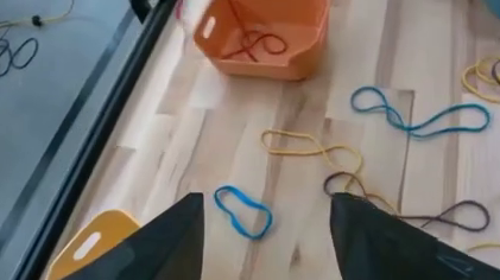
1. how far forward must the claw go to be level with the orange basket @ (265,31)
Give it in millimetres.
434 mm.
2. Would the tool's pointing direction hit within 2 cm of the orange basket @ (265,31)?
No.
